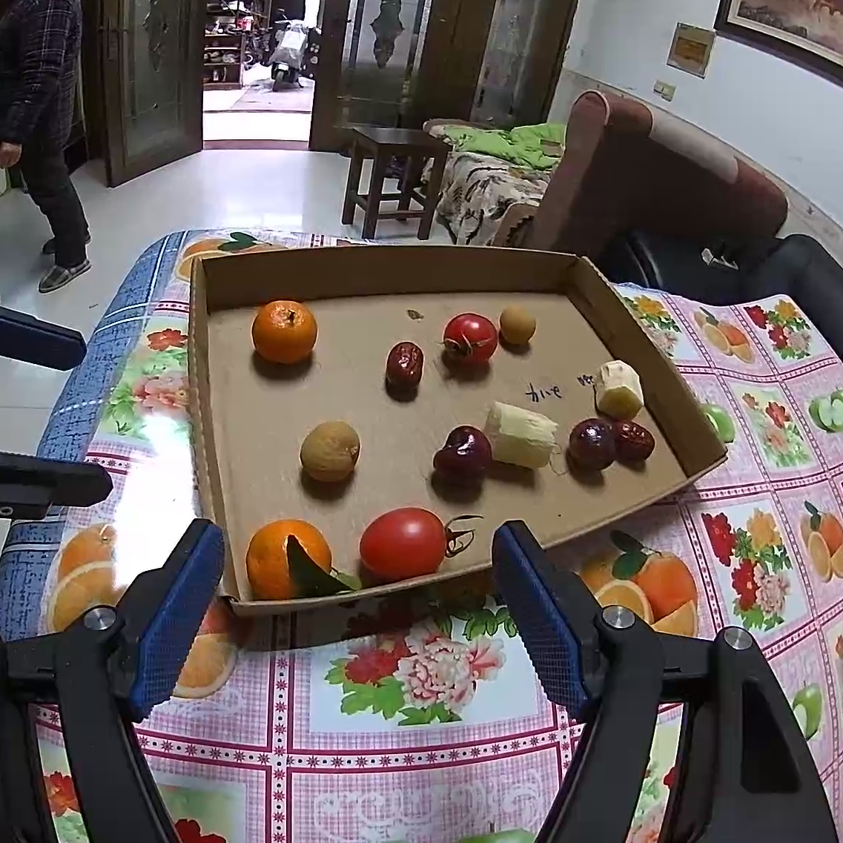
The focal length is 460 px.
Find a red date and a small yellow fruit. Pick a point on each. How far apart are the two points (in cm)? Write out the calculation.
Red date: at (402, 372), depth ≈ 24.6 cm
Small yellow fruit: at (328, 452), depth ≈ 20.1 cm
Offset across the image ≈ 5.4 cm
Depth offset = 24.6 - 20.1 = 4.5 cm
Total distance = √(offset across the image² + depth offset²) = √(5.4² + 4.5²) = 7.0 cm
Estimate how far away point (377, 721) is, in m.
0.150
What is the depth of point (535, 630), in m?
0.083
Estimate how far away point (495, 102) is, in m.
2.607
